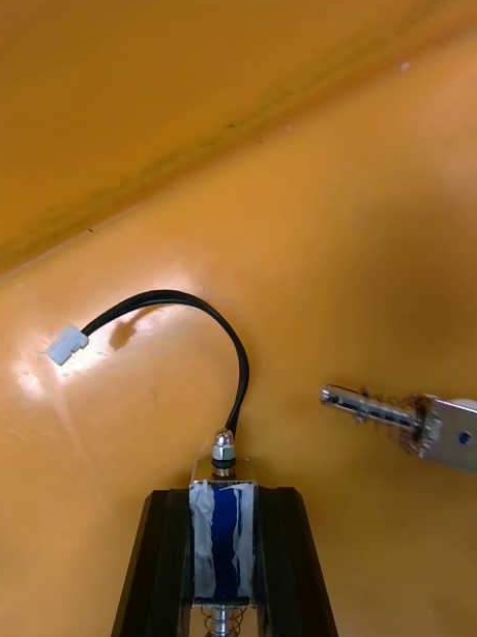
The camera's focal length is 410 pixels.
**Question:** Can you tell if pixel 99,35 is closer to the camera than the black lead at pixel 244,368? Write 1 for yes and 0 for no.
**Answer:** 1

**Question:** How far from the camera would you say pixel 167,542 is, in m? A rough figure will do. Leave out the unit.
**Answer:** 0.08

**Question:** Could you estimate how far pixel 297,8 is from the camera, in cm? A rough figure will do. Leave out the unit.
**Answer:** 7

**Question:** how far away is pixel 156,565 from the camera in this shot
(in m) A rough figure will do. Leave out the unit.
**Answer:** 0.08

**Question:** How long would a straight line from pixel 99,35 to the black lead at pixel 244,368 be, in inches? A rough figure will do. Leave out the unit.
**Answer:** 3

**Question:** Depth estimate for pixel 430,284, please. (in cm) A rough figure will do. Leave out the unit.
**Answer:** 11

